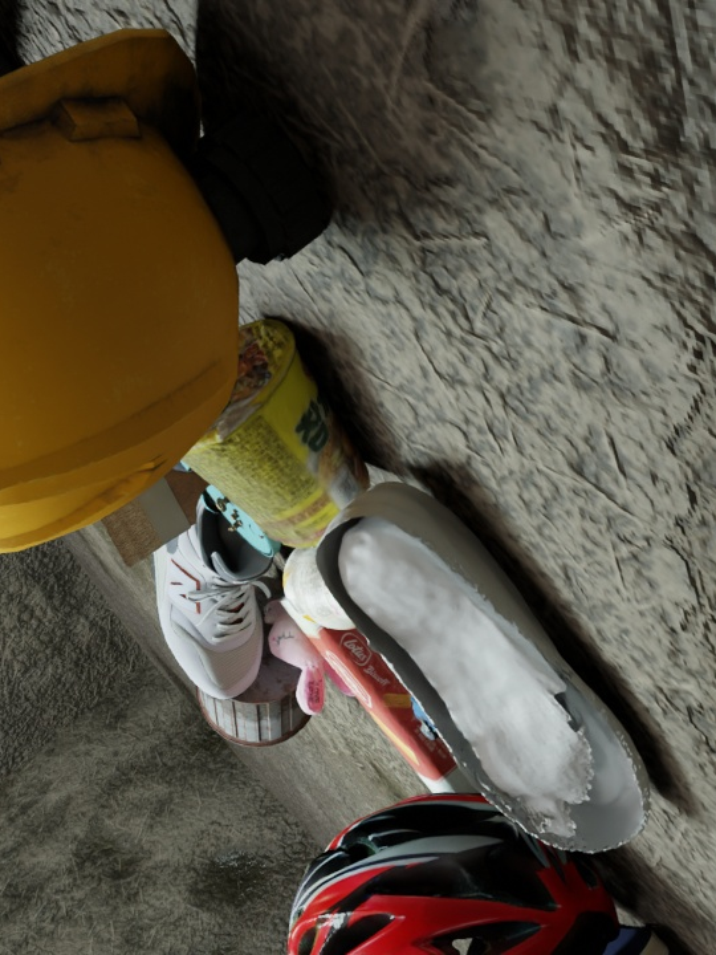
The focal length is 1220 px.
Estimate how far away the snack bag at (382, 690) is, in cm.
102.0
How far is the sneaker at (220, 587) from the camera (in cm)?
102.4
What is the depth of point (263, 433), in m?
0.640
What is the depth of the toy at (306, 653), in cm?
107.6
